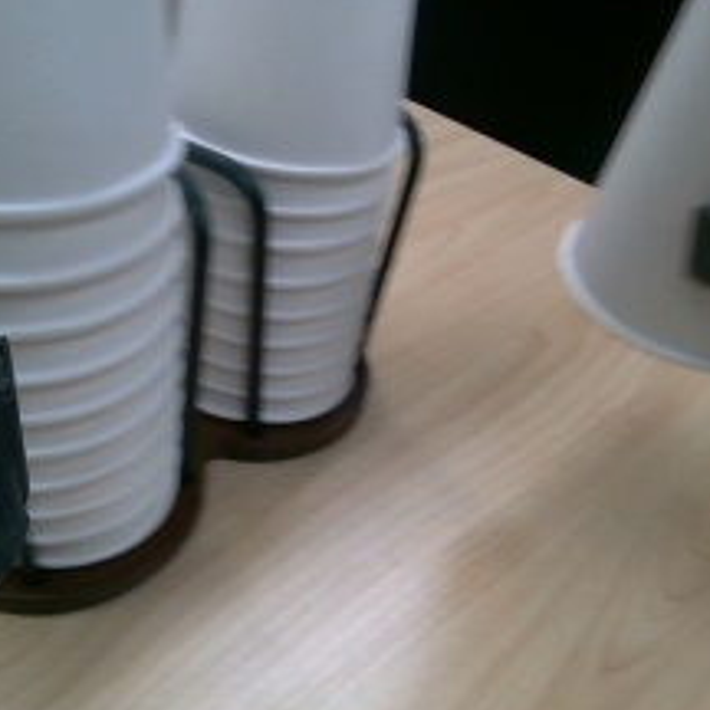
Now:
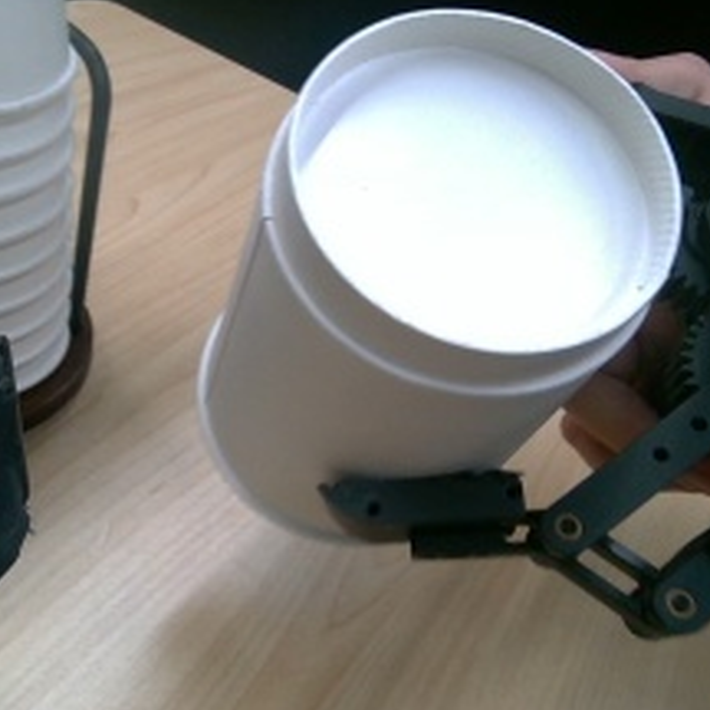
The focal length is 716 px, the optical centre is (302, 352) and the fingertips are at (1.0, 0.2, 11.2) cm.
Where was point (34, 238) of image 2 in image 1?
[351, 282]
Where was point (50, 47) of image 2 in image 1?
[390, 122]
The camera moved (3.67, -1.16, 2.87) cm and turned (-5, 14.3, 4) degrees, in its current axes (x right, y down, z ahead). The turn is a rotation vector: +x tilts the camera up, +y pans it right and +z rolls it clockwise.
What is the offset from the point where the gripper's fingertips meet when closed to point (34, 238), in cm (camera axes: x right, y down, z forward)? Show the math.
Match in image 1: (351, 282)
Lens distortion: small
Without the rotation = (351, 282) rotated by (5, -14.3, -4) degrees = (163, 219)
Shift in x = 163 − 34 = 129 px
Pixels from centre = 163 − 302 = -139 px
Depth = (focal length × move right − pixels from centre × move ahead) ÷ shift = (716 × 3.67 − (-139) × 2.87) ÷ 129 = (2627.72 − (-398.93)) ÷ 129 = 3026.65 ÷ 129 = 23.5 cm
Right of the camera = (x − centre x) × depth ÷ focal length = (34 − 302) × 23.5 ÷ 716 = -8.8 cm
Down from the camera = (y − centre y) × depth ÷ focal length = (238 − 352) × 23.5 ÷ 716 = -3.7 cm
From the fingertips = (right, down, depth) − fingertips = (-8.8, -3.7, 23.5) − (1.0, 0.2, 11.2) = (-9.8, -3.9, 12.3) cm
Would the fingertips close on that exact spot? no
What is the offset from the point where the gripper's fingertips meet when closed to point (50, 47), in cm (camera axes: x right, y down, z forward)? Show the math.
Match in image 1: (390, 122)
Lens distortion: small
Without the rotation = (390, 122) rotated by (5, -14.3, -4) degrees = (191, 50)
Shift in x = 191 − 50 = 141 px
Pixels from centre = 191 − 302 = -111 px
Depth = (focal length × move right − pixels from centre × move ahead) ÷ shift = (716 × 3.67 − (-111) × 2.87) ÷ 141 = (2627.72 − (-318.57)) ÷ 141 = 2946.29 ÷ 141 = 20.9 cm
Right of the camera = (x − centre x) × depth ÷ focal length = (50 − 302) × 20.9 ÷ 716 = -7.4 cm
Down from the camera = (y − centre y) × depth ÷ focal length = (47 − 352) × 20.9 ÷ 716 = -8.9 cm
From the fingertips = (right, down, depth) − fingertips = (-7.4, -8.9, 20.9) − (1.0, 0.2, 11.2) = (-8.4, -9.1, 9.7) cm
Would the fingertips close on that exact spot? no
